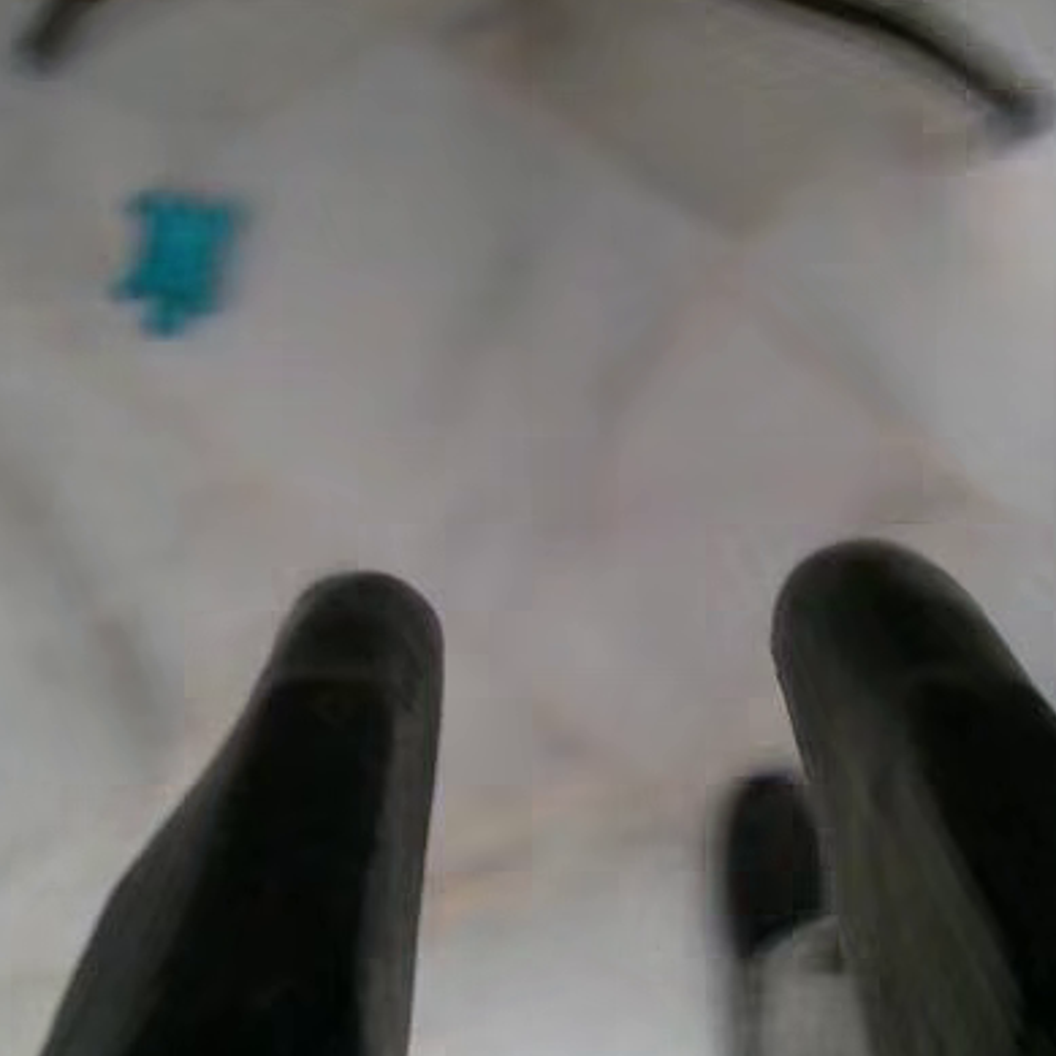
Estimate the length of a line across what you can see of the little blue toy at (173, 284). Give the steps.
Actual span ≈ 9.2 cm
Opposite edges: (165, 334), (189, 195)
Span in pixels = √((189 − 165)² + (334 − 195)²) = 141 px
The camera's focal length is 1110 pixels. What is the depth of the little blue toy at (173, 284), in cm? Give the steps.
Depth = focal length × actual span / span in pixels = 1110 × 9.2 / 141 = 72.4 cm
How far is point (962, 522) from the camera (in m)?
0.61
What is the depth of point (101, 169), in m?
0.73
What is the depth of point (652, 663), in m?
0.62
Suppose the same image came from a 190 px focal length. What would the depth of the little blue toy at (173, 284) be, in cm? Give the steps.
Depth = focal length × actual span / span in pixels = 190 × 9.2 / 141 = 12.4 cm
